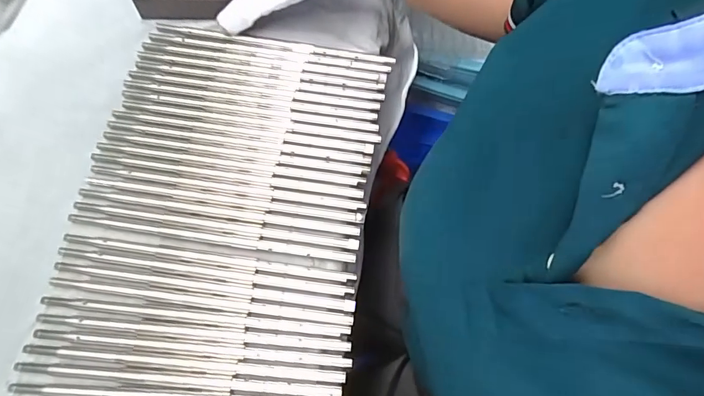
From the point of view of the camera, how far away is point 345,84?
1.247 feet

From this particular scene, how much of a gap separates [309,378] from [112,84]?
0.284m

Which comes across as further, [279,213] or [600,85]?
[279,213]

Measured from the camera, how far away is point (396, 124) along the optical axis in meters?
0.520

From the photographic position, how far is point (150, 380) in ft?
0.958

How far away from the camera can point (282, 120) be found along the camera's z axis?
1.197ft

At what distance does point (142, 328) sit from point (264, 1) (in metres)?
0.264

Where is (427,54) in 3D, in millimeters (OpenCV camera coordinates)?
(120, -229, 709)

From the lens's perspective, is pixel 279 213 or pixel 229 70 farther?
pixel 229 70

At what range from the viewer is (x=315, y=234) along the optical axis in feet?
1.094

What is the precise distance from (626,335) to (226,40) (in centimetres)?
36.2

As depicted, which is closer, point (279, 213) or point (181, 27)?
point (279, 213)

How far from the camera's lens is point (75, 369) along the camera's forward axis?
0.294 metres

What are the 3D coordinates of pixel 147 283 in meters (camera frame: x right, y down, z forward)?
(-0.144, 0.060, 0.315)

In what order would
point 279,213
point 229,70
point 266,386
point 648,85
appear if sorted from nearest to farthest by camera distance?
point 648,85, point 266,386, point 279,213, point 229,70

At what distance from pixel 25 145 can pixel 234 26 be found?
19.3 centimetres

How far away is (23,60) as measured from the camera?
36.9cm

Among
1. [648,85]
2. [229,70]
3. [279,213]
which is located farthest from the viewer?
[229,70]

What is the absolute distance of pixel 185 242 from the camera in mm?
326

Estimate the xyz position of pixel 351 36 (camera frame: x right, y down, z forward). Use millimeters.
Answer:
(-1, -146, 402)

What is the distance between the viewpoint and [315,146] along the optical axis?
359 mm

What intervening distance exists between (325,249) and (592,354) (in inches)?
7.64

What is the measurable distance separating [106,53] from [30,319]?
22.1 cm
